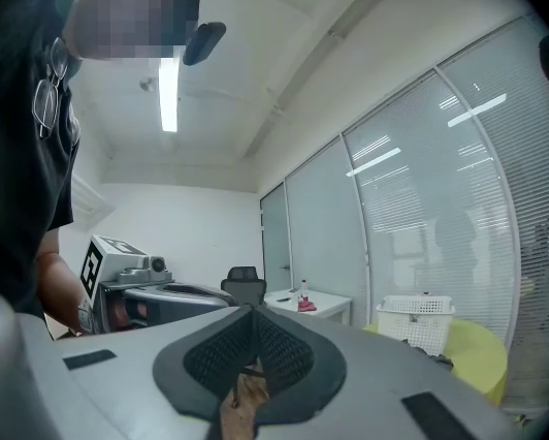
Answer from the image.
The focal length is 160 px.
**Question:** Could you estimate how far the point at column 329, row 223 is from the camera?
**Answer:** Roughly 64.5 inches

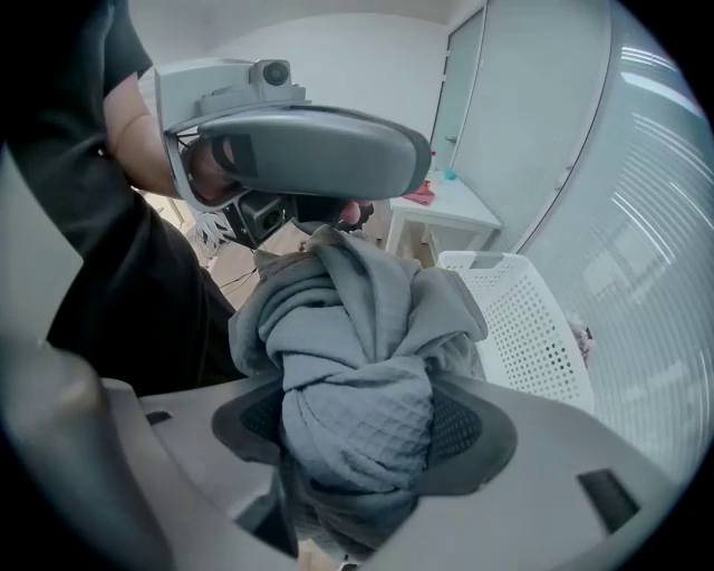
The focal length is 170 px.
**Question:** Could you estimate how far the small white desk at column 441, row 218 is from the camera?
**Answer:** Roughly 28.7 inches

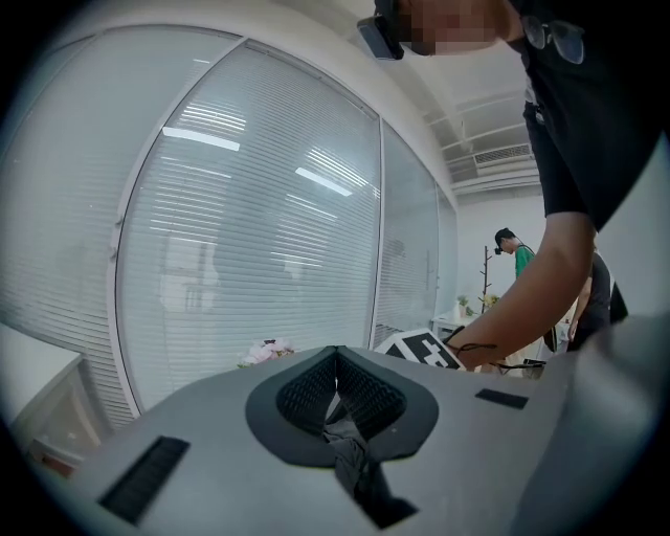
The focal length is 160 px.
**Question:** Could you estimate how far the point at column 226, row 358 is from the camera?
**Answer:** Roughly 17.6 inches

